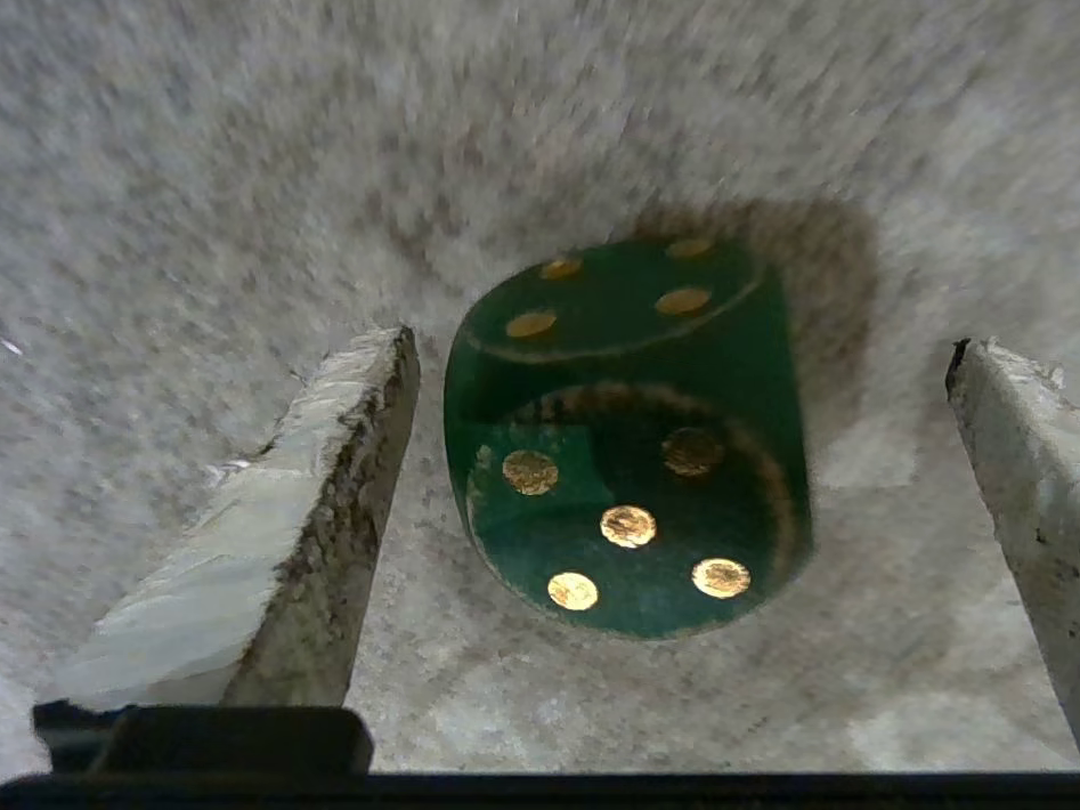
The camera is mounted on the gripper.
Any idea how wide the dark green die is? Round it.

5 cm

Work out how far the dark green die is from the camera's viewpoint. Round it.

10 cm

